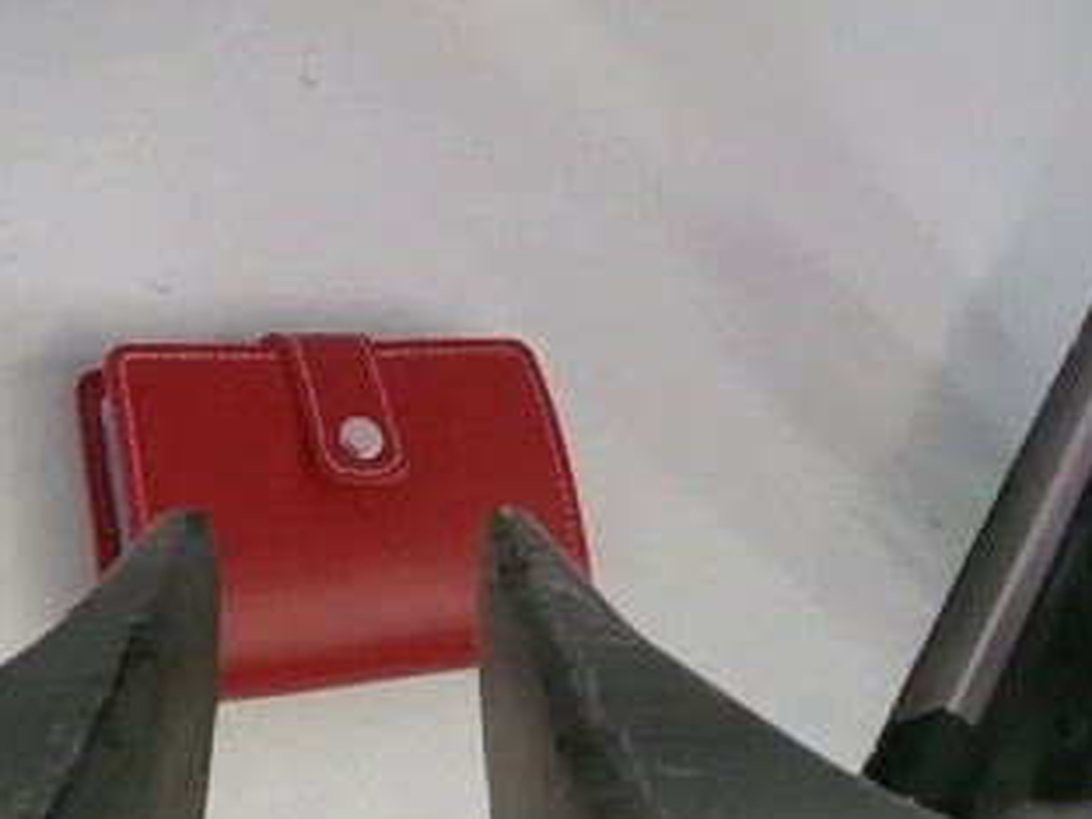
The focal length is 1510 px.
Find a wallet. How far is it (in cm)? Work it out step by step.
Position in the image: (348, 446)
Opposite edges: (97, 533), (569, 474)
Apparent size = √((569 - 97)² + (533 - 474)²) = 476 px
Physical size ≈ 10.6 cm
Distance from the camera = focal length × physical size / apparent size = 1510 × 10.6 / 476 = 33.6 cm
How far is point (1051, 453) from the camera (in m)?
0.45
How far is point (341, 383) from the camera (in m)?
0.32
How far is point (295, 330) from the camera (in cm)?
35.3
